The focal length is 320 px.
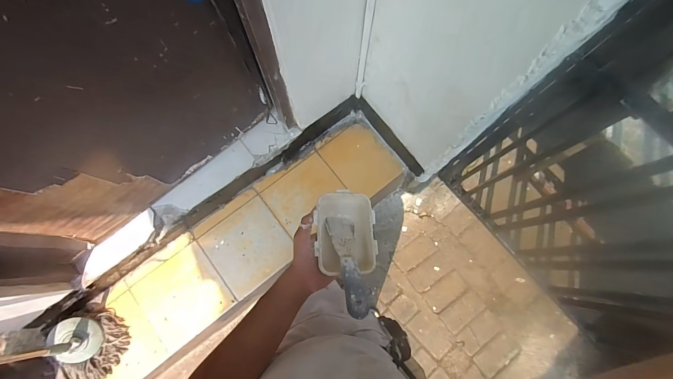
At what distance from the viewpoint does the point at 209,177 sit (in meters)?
1.183

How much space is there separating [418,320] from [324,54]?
1.137m

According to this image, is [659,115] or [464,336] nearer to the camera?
[659,115]

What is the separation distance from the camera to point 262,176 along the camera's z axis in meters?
1.310

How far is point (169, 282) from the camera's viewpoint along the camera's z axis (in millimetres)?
1189

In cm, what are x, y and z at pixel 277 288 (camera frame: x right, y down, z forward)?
(-9.3, 15.8, 50.8)

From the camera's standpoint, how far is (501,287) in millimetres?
1450

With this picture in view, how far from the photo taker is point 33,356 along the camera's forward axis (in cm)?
95.1

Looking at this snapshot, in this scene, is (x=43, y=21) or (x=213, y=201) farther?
(x=213, y=201)

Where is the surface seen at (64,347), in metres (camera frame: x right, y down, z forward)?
(-0.871, 0.507, 1.025)

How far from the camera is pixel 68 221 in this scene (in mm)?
887

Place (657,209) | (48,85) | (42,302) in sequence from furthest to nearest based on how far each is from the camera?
(657,209) → (42,302) → (48,85)

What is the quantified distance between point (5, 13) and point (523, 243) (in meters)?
1.796

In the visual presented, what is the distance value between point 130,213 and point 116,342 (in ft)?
1.537

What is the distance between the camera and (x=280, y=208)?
1.272 m

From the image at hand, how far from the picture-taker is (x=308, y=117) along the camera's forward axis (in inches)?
46.67

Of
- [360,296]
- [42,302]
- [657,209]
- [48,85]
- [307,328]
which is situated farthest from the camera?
[657,209]

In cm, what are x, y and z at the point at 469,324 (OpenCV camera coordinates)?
(56.8, 57.9, 136.9)

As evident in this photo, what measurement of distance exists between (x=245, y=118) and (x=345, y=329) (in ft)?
2.694

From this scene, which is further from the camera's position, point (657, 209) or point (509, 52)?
point (657, 209)

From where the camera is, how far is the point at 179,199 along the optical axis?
44.91 inches

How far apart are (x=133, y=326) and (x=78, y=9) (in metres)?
1.049

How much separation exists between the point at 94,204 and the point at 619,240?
191.6 cm
